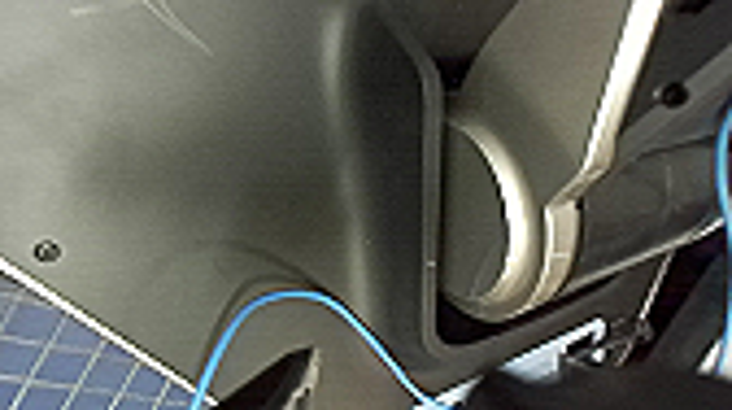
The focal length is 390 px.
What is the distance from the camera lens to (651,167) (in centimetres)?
18.8

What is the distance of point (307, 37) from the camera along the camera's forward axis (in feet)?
0.647

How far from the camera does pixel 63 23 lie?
156 millimetres

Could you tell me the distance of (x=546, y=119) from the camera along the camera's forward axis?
0.518 feet

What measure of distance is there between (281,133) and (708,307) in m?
1.099

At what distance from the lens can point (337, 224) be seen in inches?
8.91

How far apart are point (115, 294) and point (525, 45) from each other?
213mm

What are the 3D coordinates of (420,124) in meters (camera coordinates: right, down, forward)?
(0.029, -0.045, 0.190)

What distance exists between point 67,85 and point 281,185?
10.0 cm

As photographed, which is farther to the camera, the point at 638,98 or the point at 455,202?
the point at 455,202

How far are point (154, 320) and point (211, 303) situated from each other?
0.027m

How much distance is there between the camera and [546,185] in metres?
0.162

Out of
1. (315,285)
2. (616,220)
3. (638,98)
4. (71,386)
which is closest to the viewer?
(638,98)

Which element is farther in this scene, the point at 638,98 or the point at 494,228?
the point at 494,228

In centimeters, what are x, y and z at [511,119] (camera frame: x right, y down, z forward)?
(6.6, -4.2, 17.0)

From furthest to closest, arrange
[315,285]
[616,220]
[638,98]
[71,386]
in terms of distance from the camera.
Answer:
[71,386] → [315,285] → [616,220] → [638,98]

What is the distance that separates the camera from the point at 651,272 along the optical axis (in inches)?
14.90

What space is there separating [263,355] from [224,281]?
2.02 inches

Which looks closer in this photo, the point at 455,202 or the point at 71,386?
the point at 455,202

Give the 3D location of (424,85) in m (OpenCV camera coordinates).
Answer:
(0.030, -0.061, 0.183)

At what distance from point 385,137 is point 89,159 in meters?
0.136

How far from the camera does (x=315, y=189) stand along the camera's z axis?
21.7cm

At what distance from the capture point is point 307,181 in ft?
0.701
